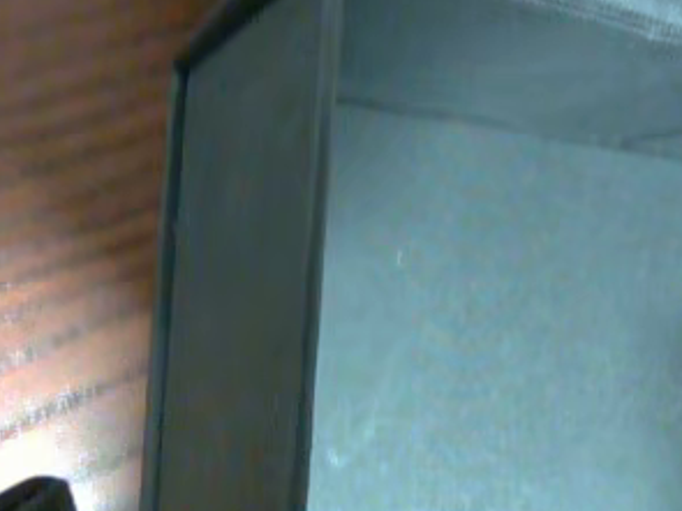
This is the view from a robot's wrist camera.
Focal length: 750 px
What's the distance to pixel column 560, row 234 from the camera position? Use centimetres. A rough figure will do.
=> 20 centimetres
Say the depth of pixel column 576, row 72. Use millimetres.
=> 139 millimetres
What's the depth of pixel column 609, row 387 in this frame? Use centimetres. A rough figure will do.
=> 21 centimetres
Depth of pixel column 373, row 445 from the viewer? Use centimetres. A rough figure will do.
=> 18 centimetres
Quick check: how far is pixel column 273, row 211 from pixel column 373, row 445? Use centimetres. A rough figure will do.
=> 9 centimetres
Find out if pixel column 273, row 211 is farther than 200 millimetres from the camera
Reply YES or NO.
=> NO
